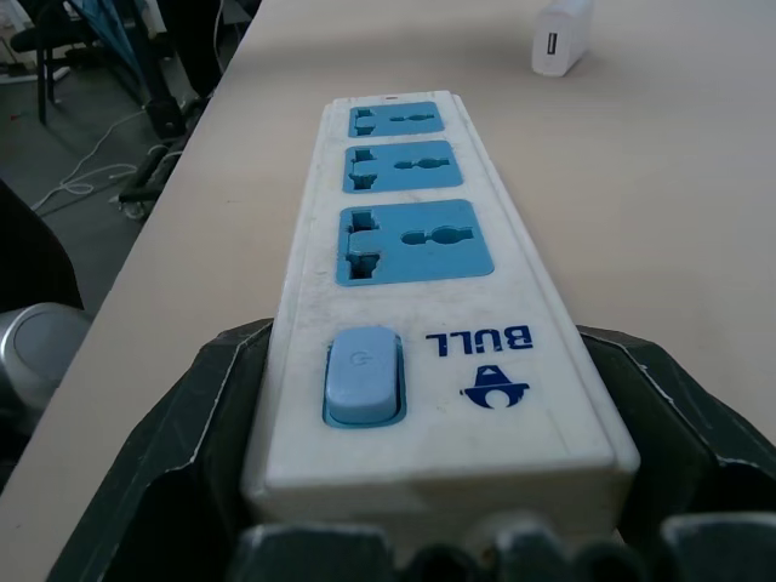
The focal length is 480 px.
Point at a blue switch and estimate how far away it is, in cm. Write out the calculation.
Position in the image: (365, 372)
Endpoints: (326, 377), (401, 377)
Size in pixels = 401 − 326 = 75 px
Real size ≈ 1.1 cm
Depth = focal length × real size / size in pixels = 480 × 1.1 / 75 = 7.0 cm
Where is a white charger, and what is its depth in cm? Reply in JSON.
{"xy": [561, 35], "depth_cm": 26.0}
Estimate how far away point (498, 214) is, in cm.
11.0
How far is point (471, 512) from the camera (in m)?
0.06
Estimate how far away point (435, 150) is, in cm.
14.1
